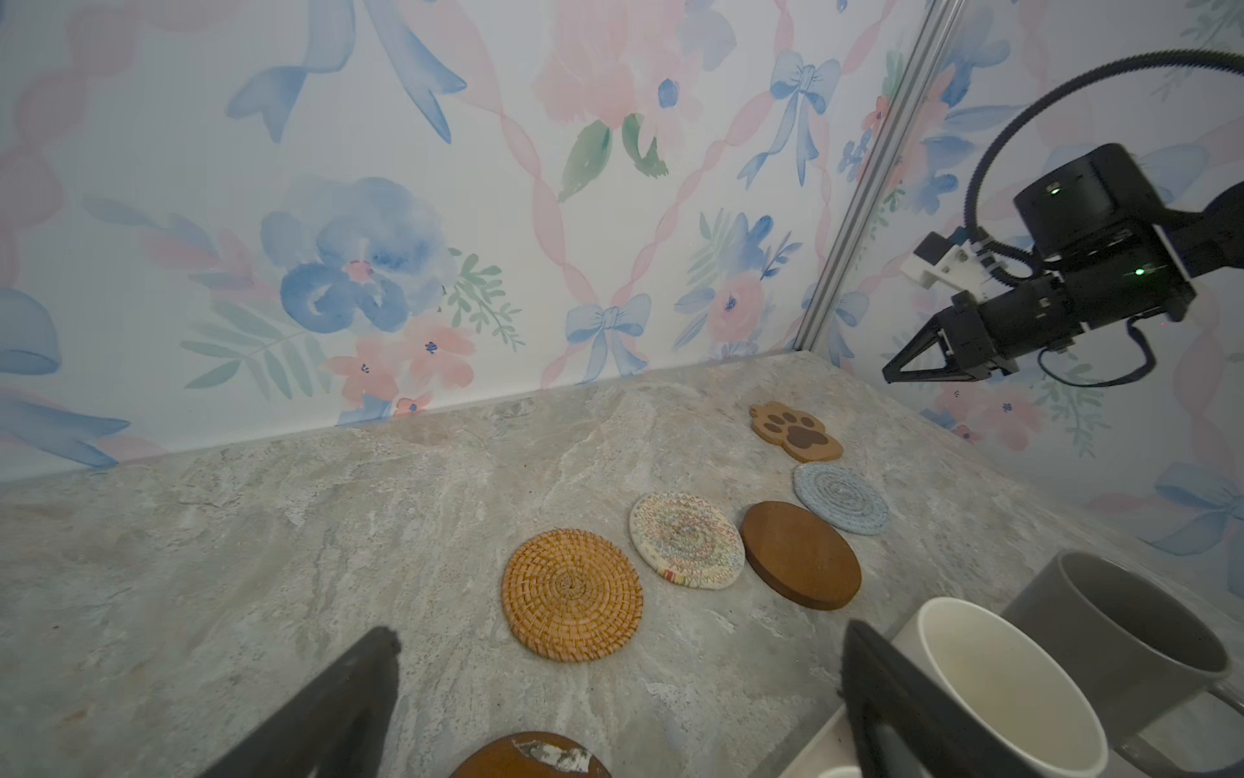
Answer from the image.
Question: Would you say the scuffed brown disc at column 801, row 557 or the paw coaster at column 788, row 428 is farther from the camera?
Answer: Looks like the paw coaster.

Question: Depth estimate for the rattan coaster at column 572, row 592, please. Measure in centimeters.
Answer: Roughly 32.6 centimeters from the viewpoint.

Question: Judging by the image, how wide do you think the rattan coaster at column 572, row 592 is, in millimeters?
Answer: It measures about 105 millimeters.

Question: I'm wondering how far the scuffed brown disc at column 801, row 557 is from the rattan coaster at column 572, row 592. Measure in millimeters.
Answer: My estimate is 212 millimeters.

